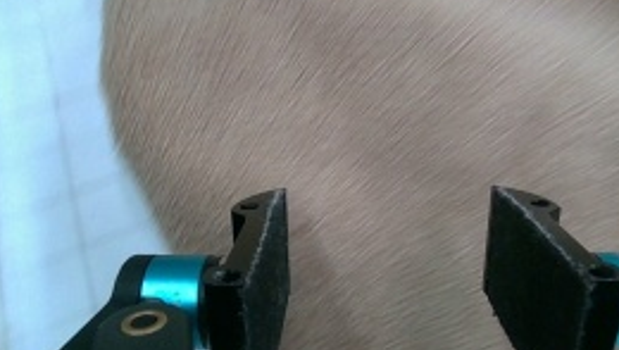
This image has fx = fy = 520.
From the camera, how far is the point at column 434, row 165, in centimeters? 13.5
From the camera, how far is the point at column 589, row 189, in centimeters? 14.1
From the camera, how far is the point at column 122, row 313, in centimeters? 7.0
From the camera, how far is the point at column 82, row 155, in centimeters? 16.2
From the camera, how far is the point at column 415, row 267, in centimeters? 12.1
